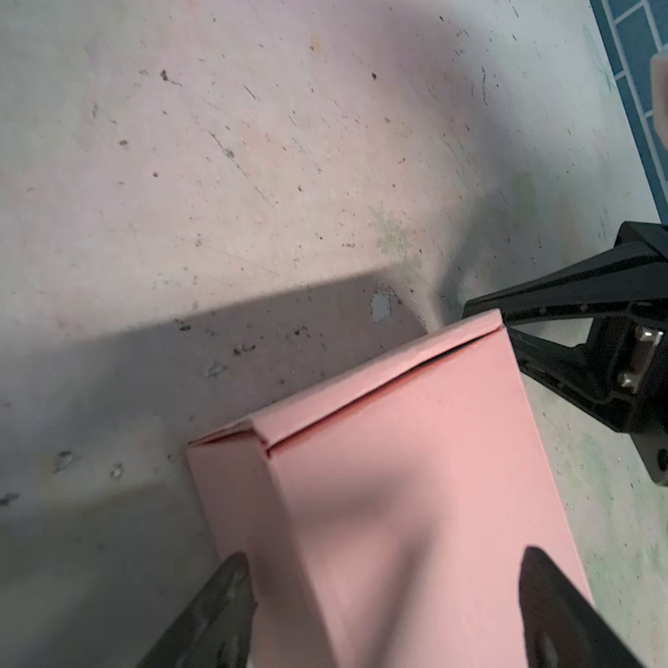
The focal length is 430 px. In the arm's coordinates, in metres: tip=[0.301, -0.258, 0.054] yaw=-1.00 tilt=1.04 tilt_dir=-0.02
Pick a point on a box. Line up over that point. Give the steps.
Box: pixel (380, 490)
Spot straight below the gripper: (378, 570)
Error right in the picture ~ -0.001 m
Error up in the picture ~ 0.016 m
Picture right, in the arm's axes = (cos(yaw), sin(yaw)) = (cos(-1.00), sin(-1.00)) = (0.540, -0.841)
Picture up, in the arm's axes = (-sin(yaw), cos(yaw)) = (0.841, 0.540)
Move = error right * picture right + error up * picture up = -0.001 * (0.540, -0.841) + 0.016 * (0.841, 0.540) = (0.013, 0.009) m
New position = tip + move = (0.301, -0.258) + (0.013, 0.009) = (0.314, -0.249) m
Length of the move = sqrt(0.013**2 + 0.009**2) = 0.016 m
Lined up before moving (within 0.02 m)? 0.016 < 0.02, so yes
